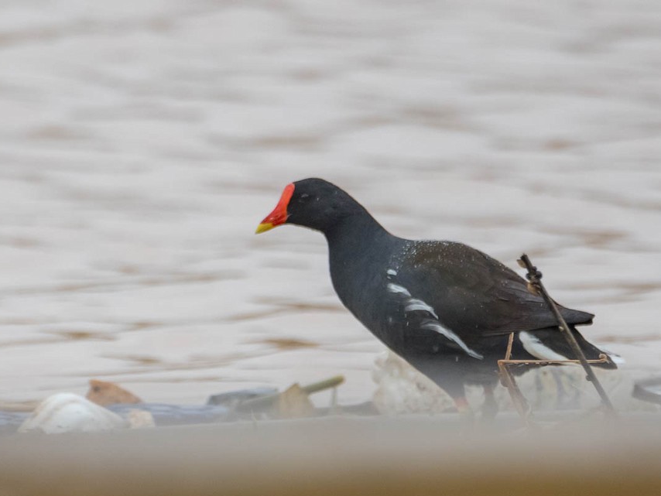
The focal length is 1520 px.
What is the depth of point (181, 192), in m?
1.644
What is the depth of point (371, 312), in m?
1.348
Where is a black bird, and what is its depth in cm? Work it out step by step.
Position in the image: (429, 295)
Opposite edges: (275, 206), (613, 367)
Apparent size = sqrt((613 - 275)^2 + (367 - 206)^2) = 374 px
Physical size ≈ 33.0 cm
Distance from the camera = focal length * physical size / apparent size = 1520 * 33.0 / 374 = 134.1 cm
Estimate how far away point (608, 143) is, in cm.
161.3
